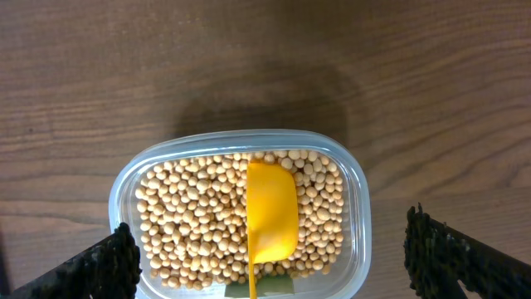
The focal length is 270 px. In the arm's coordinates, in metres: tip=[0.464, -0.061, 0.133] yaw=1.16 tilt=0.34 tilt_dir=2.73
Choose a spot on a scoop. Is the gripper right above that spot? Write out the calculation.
Scoop: at (271, 193)
Going straight down, the gripper lands at: (263, 195)
Error right in the image ≈ 0.005 m
Error up in the image ≈ 0.001 m
Image right, in the arm's axes = (cos(yaw), sin(yaw)) = (cos(1.16), sin(1.16)) = (0.399, 0.917)
Image up, in the arm's axes = (-sin(yaw), cos(yaw)) = (-0.917, 0.399)
Move = error right × image right + error up × image up = 0.005 × (0.399, 0.917) + 0.001 × (-0.917, 0.399) = (0.001, 0.005) m
Goal = tip + move = (0.464, -0.061) + (0.001, 0.005) = (0.465, -0.056) m
Distance to move = √(0.001² + 0.005²) = 0.005 m
Lined up (within 0.02 m)? 0.005 < 0.02, so yes
